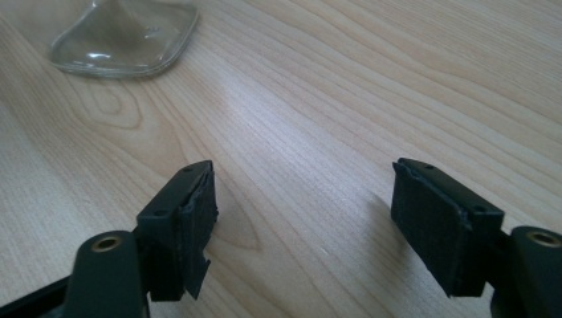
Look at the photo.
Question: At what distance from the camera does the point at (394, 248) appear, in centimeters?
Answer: 10.4

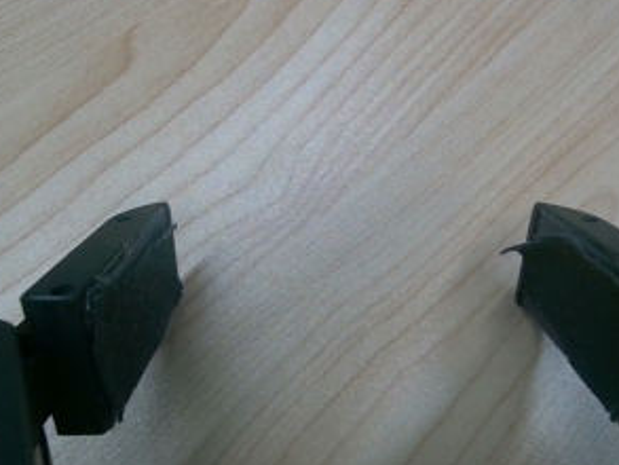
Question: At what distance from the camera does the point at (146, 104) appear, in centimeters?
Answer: 12.9

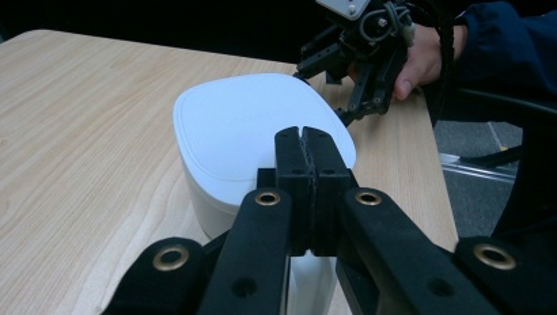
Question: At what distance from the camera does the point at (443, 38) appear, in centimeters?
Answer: 28.3

